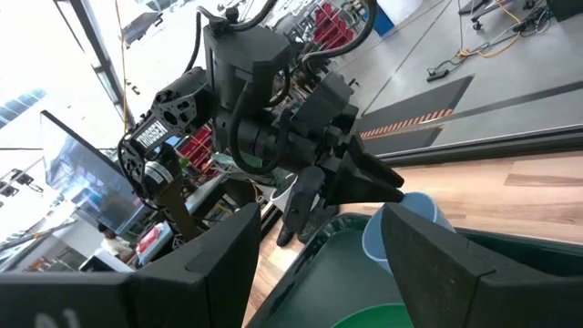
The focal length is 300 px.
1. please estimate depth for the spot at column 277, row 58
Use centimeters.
26 cm
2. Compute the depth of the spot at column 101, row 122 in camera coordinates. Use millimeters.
4266 mm
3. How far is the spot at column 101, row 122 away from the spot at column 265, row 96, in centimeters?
491 cm
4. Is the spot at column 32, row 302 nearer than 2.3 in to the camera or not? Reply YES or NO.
YES
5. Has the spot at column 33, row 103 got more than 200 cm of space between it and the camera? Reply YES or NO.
YES
